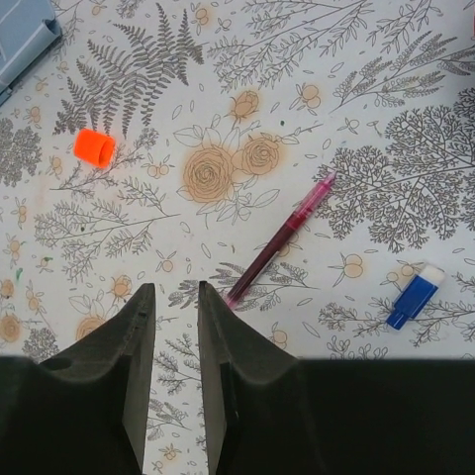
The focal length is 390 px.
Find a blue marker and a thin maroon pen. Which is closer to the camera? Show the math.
Blue marker: at (425, 284), depth ≈ 21.9 cm
Thin maroon pen: at (320, 192), depth ≈ 24.8 cm
Depths: 21.9 < 24.8
Answer: blue marker
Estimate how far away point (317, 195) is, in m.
0.25
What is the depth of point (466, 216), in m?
0.22
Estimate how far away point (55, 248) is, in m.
0.36
